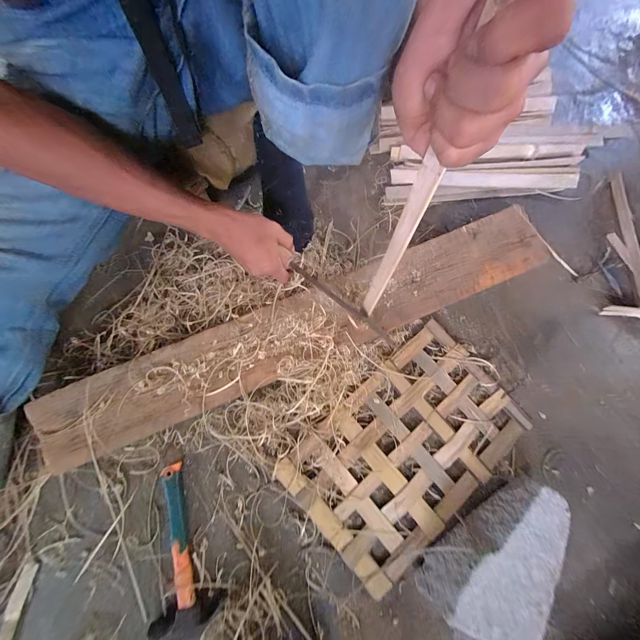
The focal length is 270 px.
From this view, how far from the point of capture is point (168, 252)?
48.4 cm

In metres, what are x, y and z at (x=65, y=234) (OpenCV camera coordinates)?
(-0.318, -0.106, 0.340)

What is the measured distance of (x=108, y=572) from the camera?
0.384m

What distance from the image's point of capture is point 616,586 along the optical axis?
15.17 inches

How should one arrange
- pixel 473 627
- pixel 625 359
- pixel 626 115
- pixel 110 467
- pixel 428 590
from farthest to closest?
1. pixel 626 115
2. pixel 625 359
3. pixel 110 467
4. pixel 428 590
5. pixel 473 627

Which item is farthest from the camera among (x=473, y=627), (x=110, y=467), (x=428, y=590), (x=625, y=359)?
(x=625, y=359)

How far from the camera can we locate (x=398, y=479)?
1.357ft

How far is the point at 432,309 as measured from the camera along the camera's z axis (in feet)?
1.394

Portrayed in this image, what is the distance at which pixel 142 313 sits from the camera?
45.8 cm

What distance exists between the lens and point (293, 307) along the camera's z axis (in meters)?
0.425

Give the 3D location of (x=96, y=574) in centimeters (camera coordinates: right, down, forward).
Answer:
(-31.5, 35.8, 38.3)

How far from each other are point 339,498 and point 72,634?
0.398 metres

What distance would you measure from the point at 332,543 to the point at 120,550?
0.302m

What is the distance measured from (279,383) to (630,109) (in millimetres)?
906

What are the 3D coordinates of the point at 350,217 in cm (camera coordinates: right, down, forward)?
(5.7, -19.4, 51.5)

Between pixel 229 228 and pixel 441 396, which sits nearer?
pixel 229 228

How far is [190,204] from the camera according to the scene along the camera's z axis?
1.051 ft

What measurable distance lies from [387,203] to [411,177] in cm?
5.9

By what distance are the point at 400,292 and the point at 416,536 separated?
0.360 m

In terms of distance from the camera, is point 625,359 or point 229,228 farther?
point 625,359

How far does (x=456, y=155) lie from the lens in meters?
0.178

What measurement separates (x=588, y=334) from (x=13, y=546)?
956 millimetres
